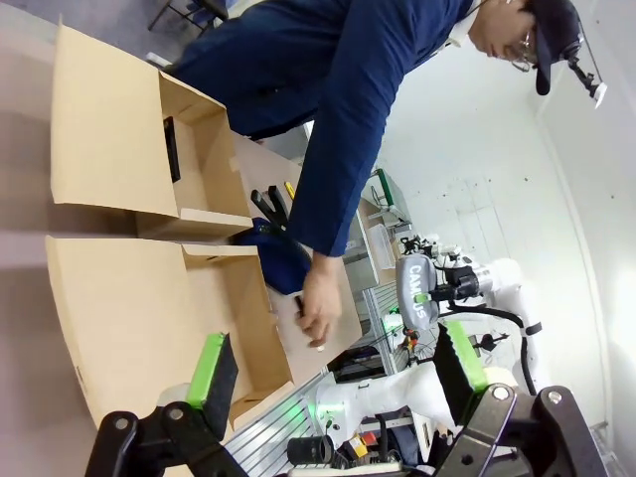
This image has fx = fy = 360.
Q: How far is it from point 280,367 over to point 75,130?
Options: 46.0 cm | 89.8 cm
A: 46.0 cm
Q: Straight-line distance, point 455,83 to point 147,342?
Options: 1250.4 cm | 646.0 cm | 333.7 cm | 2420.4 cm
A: 333.7 cm
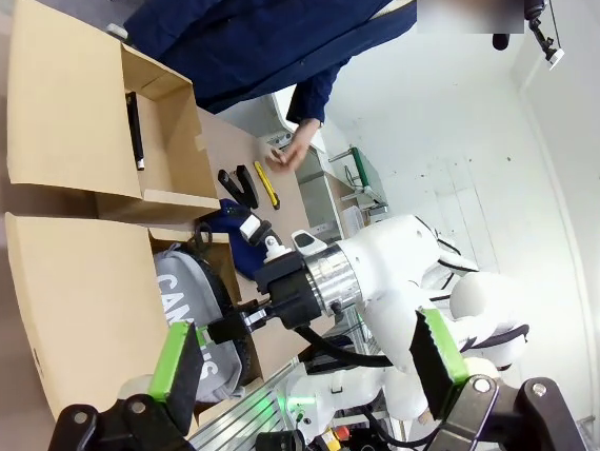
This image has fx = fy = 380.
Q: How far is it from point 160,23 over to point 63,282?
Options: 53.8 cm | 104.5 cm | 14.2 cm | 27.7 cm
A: 53.8 cm
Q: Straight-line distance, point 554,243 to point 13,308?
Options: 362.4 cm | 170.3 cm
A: 362.4 cm
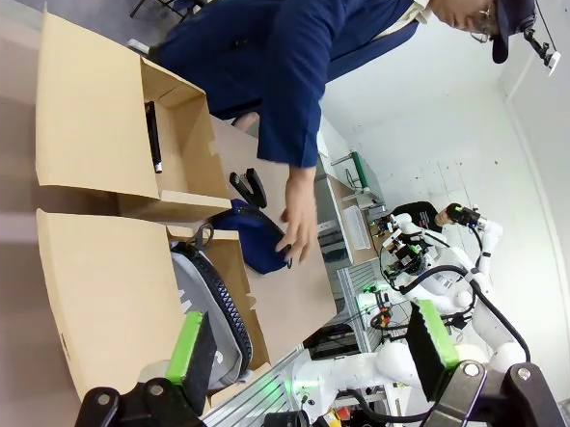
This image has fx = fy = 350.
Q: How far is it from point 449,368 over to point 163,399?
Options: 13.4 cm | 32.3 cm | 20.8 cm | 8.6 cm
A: 8.6 cm
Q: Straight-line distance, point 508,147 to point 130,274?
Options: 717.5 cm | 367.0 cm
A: 367.0 cm
